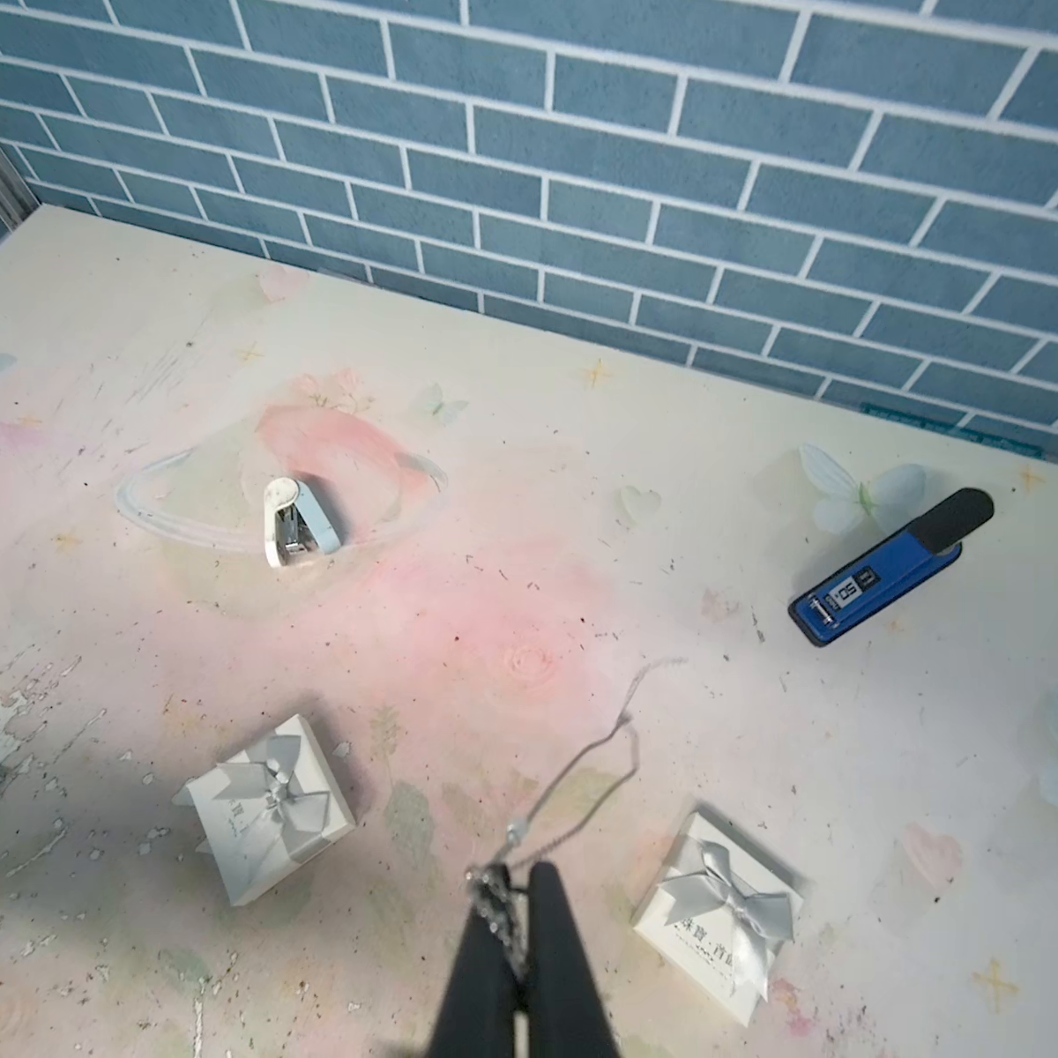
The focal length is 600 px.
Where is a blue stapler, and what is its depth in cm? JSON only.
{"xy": [883, 568], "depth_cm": 44.1}
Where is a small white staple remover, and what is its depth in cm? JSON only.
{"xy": [297, 526], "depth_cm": 47.3}
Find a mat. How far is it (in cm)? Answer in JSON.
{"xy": [76, 662], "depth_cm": 43.7}
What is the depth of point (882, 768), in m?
0.42
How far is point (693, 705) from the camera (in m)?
0.43
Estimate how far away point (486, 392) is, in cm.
56.1
